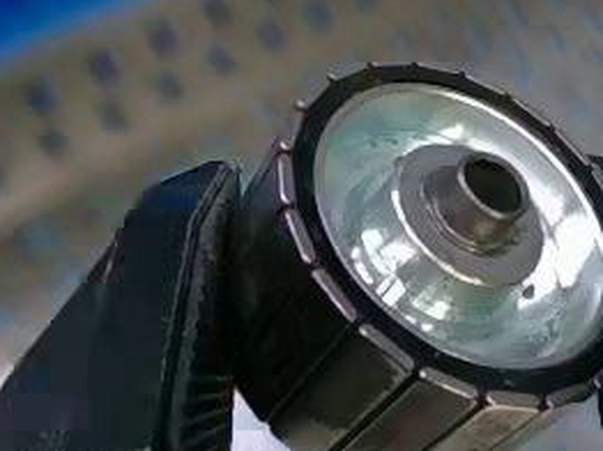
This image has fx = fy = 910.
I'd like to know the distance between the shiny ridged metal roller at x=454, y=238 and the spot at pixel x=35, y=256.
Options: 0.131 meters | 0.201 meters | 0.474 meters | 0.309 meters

0.131 meters

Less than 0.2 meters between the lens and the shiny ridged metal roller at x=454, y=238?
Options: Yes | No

Yes

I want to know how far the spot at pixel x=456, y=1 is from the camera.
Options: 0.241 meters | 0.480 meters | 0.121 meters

0.241 meters

